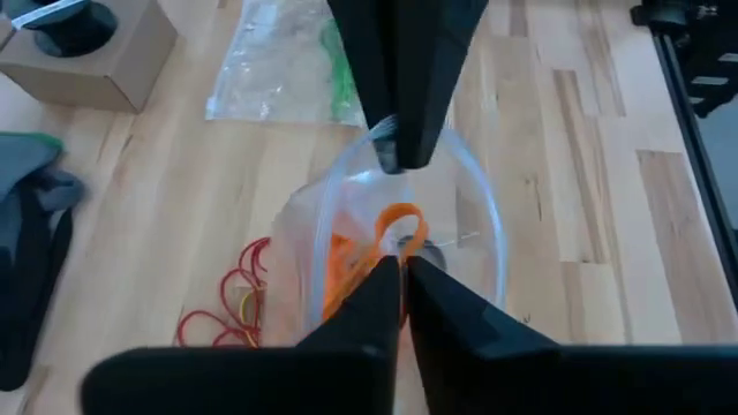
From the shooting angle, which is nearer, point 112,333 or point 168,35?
point 112,333

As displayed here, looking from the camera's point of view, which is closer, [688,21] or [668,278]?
[668,278]

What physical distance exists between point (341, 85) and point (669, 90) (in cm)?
34.3

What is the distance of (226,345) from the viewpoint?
27.7 centimetres

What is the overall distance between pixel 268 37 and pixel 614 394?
43.8cm

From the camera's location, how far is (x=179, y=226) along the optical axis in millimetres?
315

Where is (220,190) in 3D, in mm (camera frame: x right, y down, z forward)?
(-133, -18, 329)

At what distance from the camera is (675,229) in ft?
1.072

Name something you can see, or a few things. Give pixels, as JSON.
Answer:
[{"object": "orange rubber band", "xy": [392, 221]}]

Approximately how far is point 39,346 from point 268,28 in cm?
35.2

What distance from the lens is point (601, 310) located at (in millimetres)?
297

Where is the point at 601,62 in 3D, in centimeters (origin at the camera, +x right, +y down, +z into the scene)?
(24.9, -16.1, 40.2)

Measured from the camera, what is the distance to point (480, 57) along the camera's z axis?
0.400m

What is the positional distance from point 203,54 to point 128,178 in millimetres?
153

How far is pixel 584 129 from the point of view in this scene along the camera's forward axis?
366 mm

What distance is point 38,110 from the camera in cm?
35.6

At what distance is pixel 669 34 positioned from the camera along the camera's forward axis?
0.423 metres

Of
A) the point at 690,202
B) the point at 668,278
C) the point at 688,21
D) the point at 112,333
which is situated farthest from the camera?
the point at 688,21
